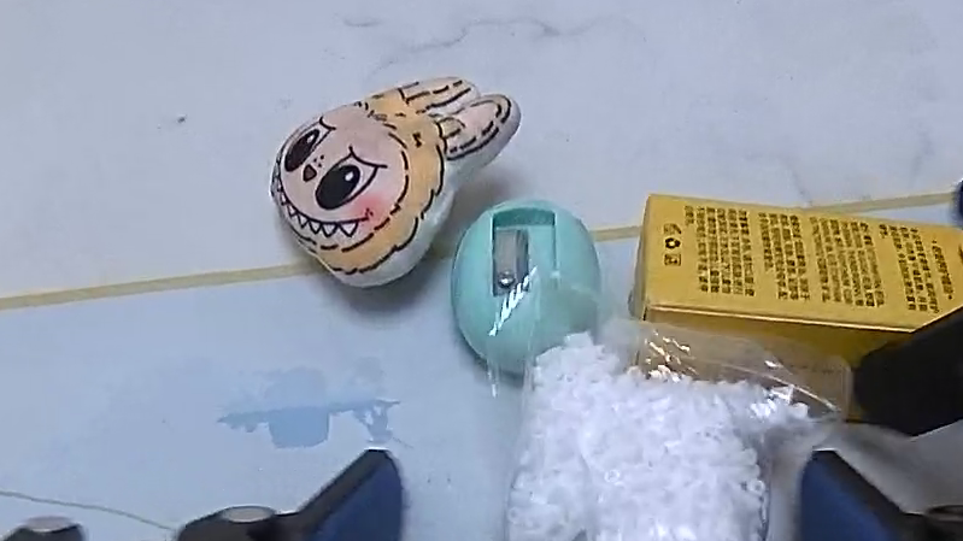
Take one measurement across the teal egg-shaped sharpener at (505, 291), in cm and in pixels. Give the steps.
Physical size ≈ 3.4 cm
Edges: (455, 323), (591, 237)
Apparent size = √((591 − 455)² + (323 − 237)²) = 161 px
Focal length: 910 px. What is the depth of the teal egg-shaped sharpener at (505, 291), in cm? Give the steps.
Depth = focal length × physical size / apparent size = 910 × 3.4 / 161 = 19.2 cm
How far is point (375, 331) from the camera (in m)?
0.193
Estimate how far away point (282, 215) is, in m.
0.199
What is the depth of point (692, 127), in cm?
25.1
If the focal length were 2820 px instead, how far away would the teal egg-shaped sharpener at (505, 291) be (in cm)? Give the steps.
Depth = focal length × physical size / apparent size = 2820 × 3.4 / 161 = 59.6 cm
